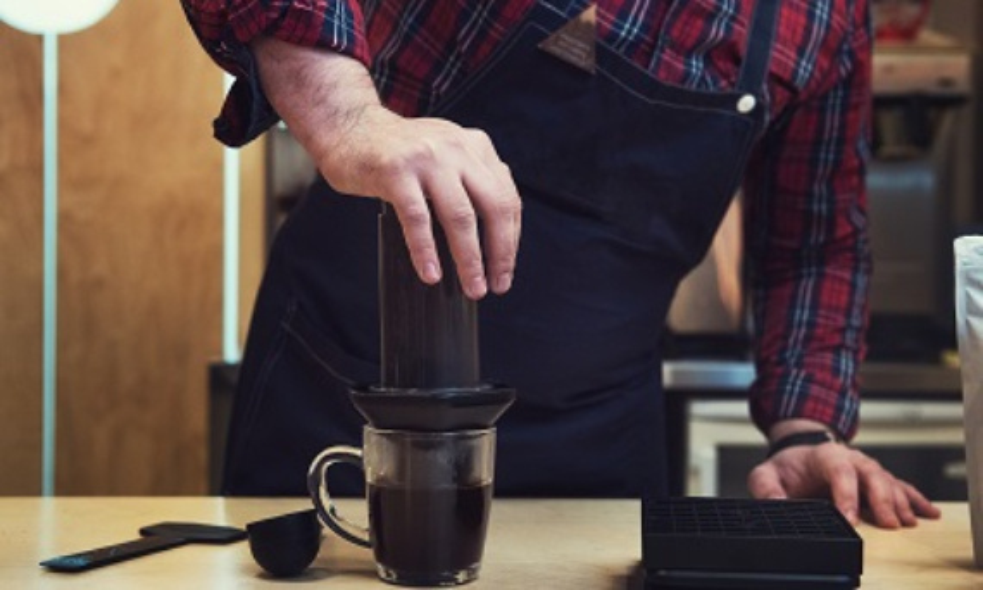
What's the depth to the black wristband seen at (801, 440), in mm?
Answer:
Somewhere near 2235mm.
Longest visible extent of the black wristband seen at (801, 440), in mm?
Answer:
Around 63mm, longest side.
